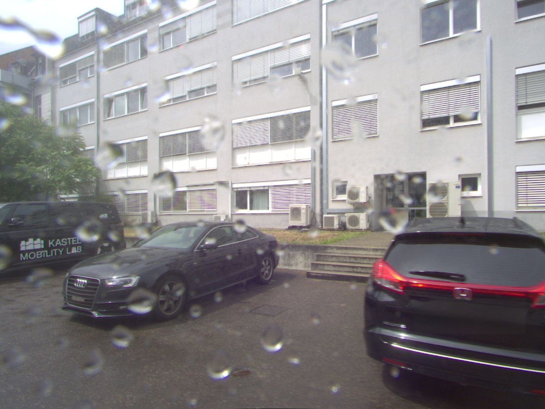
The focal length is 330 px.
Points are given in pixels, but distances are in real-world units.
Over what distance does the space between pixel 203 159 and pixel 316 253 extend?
11174 millimetres

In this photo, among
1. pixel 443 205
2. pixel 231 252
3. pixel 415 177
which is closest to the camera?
pixel 231 252

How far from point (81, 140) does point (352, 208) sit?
16.9 meters

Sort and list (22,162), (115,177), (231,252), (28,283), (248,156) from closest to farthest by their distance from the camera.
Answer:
1. (231,252)
2. (28,283)
3. (248,156)
4. (22,162)
5. (115,177)

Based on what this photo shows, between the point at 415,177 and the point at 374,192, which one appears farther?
the point at 415,177

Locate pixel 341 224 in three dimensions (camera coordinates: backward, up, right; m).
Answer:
(-13.48, -0.76, 2.78)

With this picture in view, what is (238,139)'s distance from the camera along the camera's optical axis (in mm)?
16673

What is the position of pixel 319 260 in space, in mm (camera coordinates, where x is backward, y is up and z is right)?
(-8133, -1323, 1157)

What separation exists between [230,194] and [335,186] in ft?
17.7

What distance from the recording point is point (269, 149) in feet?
52.1

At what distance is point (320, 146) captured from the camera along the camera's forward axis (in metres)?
14.4

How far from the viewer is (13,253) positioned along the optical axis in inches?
319

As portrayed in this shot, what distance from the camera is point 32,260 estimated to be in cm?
848

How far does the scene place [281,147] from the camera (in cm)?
1555

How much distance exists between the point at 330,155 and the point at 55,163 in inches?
570

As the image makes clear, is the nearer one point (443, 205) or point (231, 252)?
point (231, 252)

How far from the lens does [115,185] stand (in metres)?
21.4

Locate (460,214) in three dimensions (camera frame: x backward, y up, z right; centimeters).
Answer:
(-1146, -33, 644)

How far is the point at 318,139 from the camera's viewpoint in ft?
47.4

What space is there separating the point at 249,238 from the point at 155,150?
14.8m

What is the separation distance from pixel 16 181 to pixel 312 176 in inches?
654

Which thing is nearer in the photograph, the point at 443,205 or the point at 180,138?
the point at 443,205

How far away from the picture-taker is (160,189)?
19.4 m
